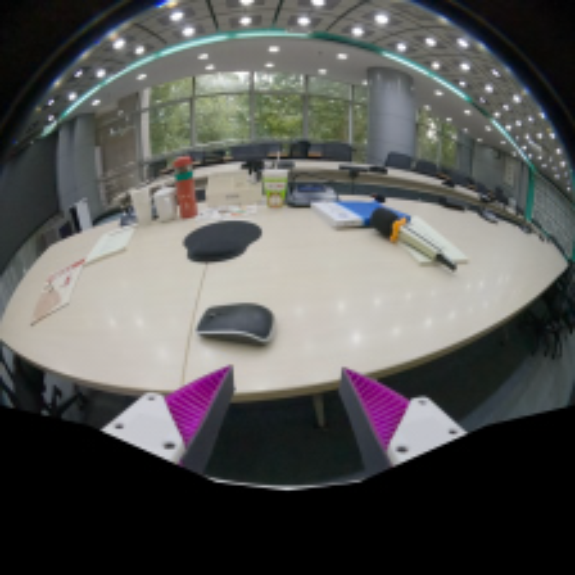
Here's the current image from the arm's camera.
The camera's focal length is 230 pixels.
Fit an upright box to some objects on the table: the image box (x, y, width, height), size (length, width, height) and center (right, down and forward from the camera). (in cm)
- black computer mouse: [198, 303, 77, 41]; [10.4, 5.4, 2.7]; [-6.9, 5.2, 29.8] cm

